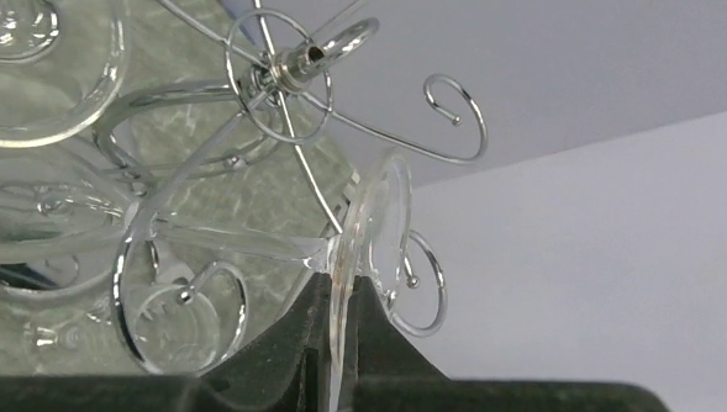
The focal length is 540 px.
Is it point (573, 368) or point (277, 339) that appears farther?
point (573, 368)

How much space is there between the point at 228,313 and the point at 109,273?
5.30 inches

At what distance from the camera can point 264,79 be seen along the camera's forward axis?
0.22m

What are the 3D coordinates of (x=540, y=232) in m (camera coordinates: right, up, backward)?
(0.170, -0.026, -0.514)

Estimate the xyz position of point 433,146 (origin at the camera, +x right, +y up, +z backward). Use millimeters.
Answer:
(85, 72, -650)

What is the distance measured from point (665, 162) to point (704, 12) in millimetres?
126

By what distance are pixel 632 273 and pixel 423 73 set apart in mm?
297

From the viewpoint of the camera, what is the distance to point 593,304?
42.0cm

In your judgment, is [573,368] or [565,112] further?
[565,112]

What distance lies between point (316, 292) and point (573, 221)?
1.391 ft

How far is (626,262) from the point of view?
43.1 centimetres

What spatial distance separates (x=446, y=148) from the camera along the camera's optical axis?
64.7cm

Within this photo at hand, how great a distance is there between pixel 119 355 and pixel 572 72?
491 millimetres

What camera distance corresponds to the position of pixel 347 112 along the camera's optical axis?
673 mm

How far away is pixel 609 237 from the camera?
460 mm

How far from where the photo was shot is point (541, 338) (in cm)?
42.5

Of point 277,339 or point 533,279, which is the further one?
point 533,279

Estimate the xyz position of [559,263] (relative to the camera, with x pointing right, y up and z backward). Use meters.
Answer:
(0.174, -0.051, -0.472)

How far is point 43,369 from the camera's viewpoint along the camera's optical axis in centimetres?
41.6

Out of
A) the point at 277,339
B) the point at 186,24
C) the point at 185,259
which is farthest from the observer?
the point at 186,24

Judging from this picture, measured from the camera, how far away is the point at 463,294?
1.691 feet

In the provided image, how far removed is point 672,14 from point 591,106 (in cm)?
10.9

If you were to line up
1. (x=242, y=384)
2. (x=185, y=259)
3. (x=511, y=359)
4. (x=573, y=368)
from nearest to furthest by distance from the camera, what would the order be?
(x=242, y=384) < (x=573, y=368) < (x=511, y=359) < (x=185, y=259)
